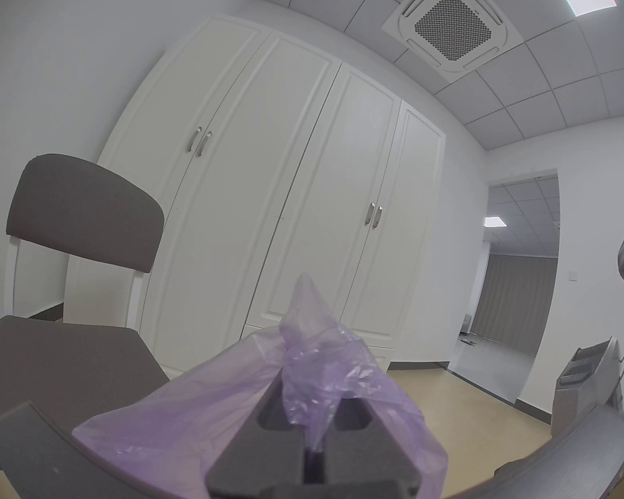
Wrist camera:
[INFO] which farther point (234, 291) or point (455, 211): point (455, 211)
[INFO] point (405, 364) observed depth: 176.9 cm
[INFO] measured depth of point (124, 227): 38.4 cm
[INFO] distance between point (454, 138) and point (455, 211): 88.9 cm
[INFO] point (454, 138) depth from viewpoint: 188.9 cm
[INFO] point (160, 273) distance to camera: 65.1 cm
